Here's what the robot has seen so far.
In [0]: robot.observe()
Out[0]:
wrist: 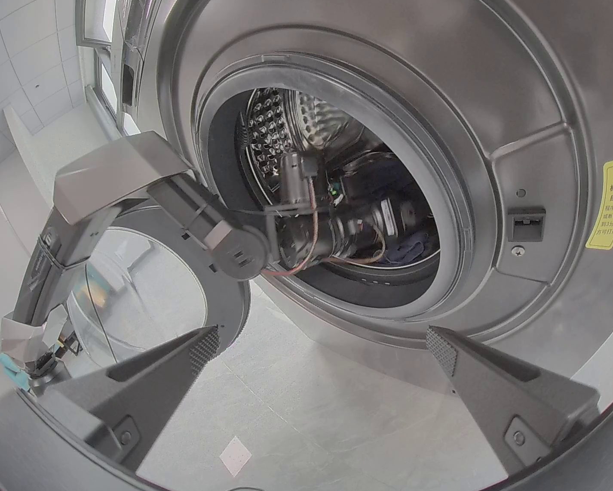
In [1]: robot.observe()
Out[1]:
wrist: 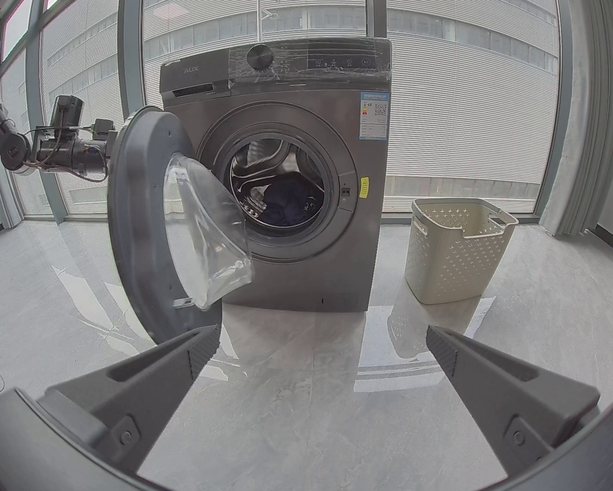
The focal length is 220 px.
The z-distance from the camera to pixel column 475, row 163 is 114.5 cm.
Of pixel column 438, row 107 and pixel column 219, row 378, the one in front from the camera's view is pixel column 219, row 378.
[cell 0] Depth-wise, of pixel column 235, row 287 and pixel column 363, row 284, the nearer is pixel column 363, row 284.
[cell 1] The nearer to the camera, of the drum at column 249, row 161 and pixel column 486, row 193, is the drum at column 249, row 161.
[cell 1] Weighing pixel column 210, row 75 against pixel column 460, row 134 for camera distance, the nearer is pixel column 210, row 75.
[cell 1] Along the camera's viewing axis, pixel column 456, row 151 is 111.9 cm out.
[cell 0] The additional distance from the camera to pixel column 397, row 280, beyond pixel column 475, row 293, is 13.8 cm.
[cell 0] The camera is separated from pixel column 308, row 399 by 54.7 cm.
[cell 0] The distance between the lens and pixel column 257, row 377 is 68.1 cm.
